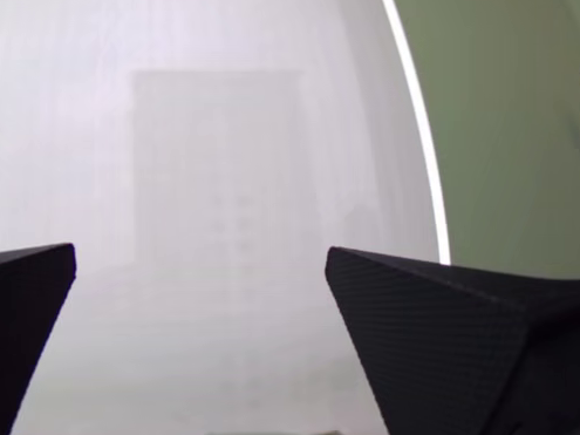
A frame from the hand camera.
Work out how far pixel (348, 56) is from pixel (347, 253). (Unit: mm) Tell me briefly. Estimated: 749 mm.
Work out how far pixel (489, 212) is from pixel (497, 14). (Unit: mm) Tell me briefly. Estimated: 608 mm.
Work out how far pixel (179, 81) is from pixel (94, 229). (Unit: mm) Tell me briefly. Estimated: 294 mm.
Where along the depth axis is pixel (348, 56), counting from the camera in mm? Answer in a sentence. I'd estimate 767 mm.
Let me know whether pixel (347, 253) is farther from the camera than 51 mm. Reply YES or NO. YES.
